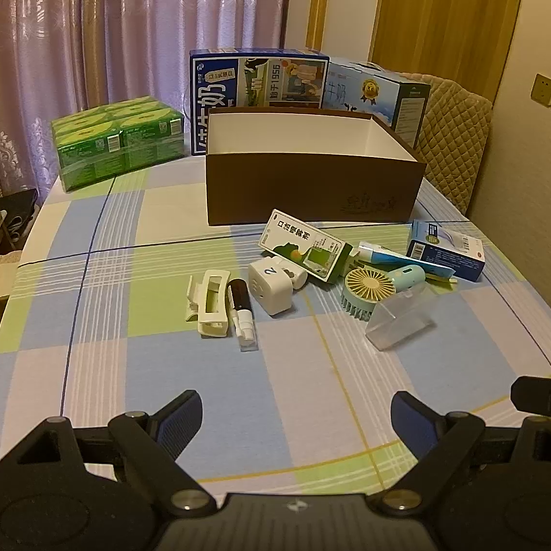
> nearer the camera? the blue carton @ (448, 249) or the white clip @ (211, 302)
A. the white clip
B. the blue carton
A. the white clip
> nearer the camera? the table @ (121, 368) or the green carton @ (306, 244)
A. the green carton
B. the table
B. the table
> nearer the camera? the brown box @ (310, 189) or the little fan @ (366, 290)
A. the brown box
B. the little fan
B. the little fan
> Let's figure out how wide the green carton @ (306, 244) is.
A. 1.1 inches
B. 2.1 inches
B. 2.1 inches
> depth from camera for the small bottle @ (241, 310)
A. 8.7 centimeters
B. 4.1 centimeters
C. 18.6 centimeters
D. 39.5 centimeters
D. 39.5 centimeters
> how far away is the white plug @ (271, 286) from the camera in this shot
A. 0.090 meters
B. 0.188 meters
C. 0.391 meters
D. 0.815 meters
C. 0.391 meters
